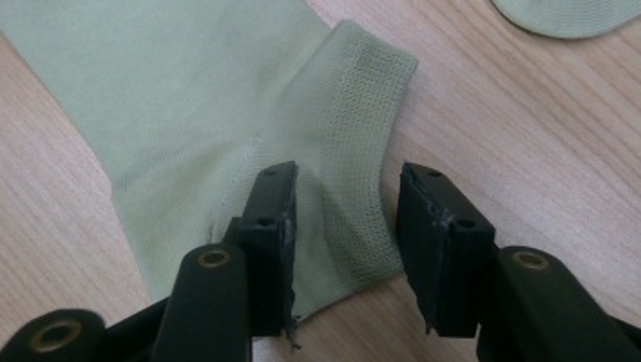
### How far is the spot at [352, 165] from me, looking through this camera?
9.5 cm

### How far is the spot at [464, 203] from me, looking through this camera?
7.7 cm

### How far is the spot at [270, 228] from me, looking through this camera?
7.0 cm

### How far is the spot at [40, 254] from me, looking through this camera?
11.1 cm

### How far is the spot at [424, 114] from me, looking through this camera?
11.9 cm

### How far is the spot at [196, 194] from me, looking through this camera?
11.1 cm

